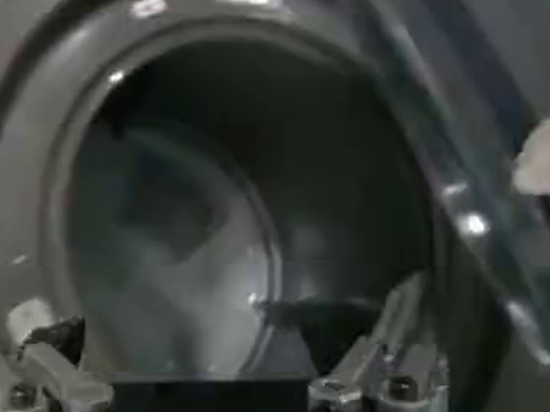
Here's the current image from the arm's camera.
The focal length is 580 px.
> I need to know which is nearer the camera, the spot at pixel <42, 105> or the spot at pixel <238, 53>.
The spot at pixel <42, 105>
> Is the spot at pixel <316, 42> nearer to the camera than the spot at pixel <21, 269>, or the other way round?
The spot at pixel <21, 269>
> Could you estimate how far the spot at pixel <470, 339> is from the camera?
25.8 in
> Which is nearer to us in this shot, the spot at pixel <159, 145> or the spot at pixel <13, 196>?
The spot at pixel <13, 196>
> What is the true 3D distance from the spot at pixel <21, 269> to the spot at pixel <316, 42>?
14.3 in
